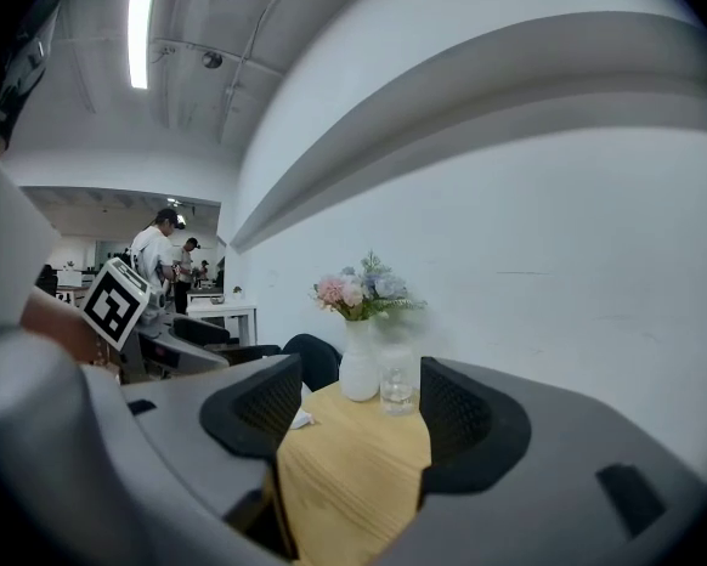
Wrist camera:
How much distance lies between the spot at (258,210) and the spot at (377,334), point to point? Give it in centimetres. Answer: 112.6 cm
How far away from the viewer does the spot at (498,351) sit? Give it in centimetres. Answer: 29.3 cm
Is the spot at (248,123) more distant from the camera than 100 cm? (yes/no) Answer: yes
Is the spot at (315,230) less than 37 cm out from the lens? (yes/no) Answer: no
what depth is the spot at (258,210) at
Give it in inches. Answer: 43.9 in
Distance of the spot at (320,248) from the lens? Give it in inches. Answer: 29.9 in
